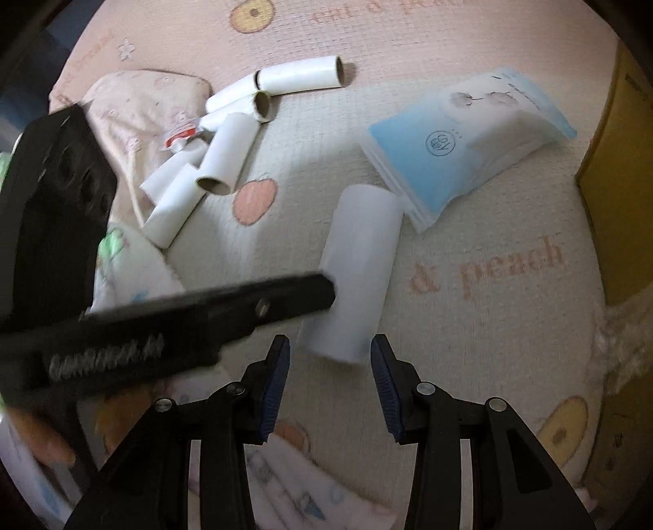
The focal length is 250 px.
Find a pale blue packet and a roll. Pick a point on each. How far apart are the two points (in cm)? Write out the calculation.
Pale blue packet: at (459, 137), depth: about 12.9 cm
Roll: at (363, 234), depth: about 13.6 cm
Offset across the image: about 9.4 cm
Depth offset = 13.6 - 12.9 = 0.7 cm
Total distance = sqrt(offset across the image^2 + depth offset^2) = sqrt(9.4^2 + 0.7^2) = 9.4 cm
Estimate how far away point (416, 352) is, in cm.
13.2
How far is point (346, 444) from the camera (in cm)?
13.0
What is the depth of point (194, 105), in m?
0.29
